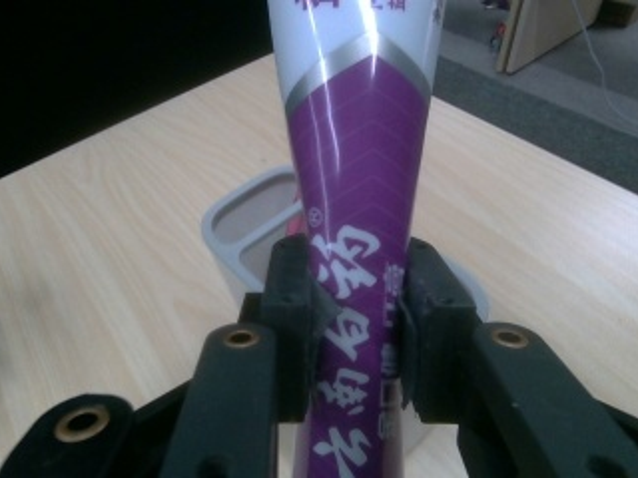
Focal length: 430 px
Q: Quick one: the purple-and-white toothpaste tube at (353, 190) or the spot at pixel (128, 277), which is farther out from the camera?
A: spot at pixel (128, 277)
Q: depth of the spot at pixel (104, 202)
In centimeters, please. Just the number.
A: 42.6
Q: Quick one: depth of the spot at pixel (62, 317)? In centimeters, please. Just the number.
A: 34.2
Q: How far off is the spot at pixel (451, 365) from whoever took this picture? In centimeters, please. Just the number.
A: 7.6
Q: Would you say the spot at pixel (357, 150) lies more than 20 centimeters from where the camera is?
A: No.
